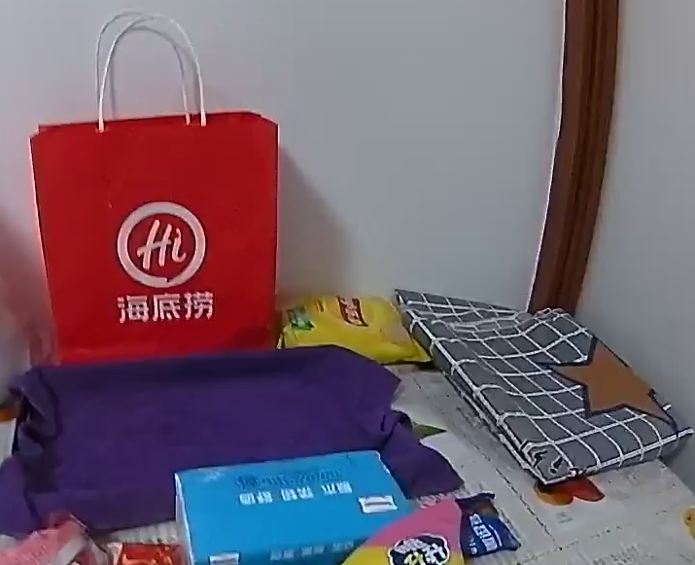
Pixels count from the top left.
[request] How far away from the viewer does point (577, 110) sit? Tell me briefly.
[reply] Looks like 76.4 cm.
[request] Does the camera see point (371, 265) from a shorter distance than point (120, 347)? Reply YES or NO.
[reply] NO
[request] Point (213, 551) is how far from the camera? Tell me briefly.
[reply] It's 32.3 cm away.
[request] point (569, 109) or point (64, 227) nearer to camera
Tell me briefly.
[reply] Point (64, 227) sits closer.
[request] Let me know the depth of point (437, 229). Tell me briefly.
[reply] I'd estimate 79.2 cm.
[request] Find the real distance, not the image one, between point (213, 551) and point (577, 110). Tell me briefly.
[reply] They're about 72.1 cm apart.
